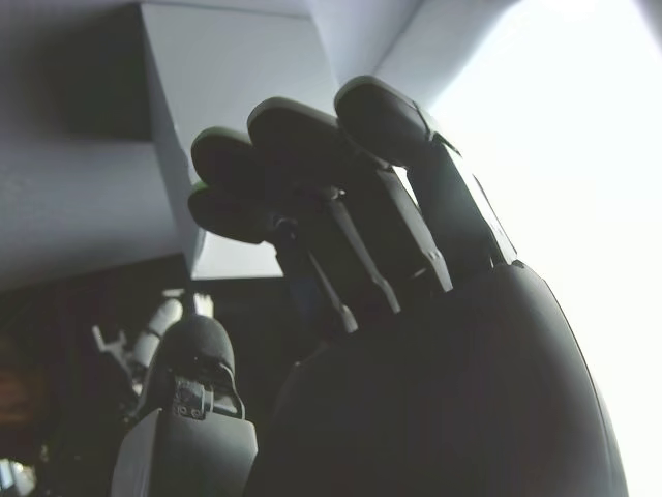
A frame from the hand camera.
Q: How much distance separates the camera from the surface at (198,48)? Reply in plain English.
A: I'd estimate 25.5 cm.
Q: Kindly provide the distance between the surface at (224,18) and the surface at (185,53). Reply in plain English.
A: Somewhere around 5.3 cm.
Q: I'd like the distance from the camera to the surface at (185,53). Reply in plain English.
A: 25.0 cm, roughly.
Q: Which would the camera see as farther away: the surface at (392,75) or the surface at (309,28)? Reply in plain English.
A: The surface at (392,75) lies farther out.
